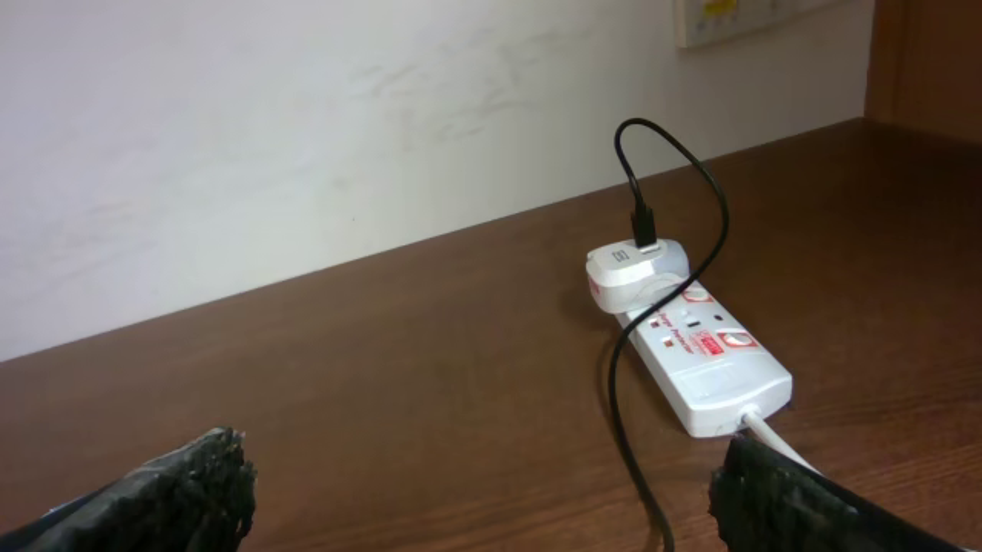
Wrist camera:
Query: What is the depth gap between the gripper fingertips and the white plug block located at column 721, row 377, along the approach direction only?
Result: Approximately 0.166m.
Query: To get my fingers lined up with the white plug block located at column 721, row 377, which way and how far do I move sideways?
Result: Right: 0.136m.
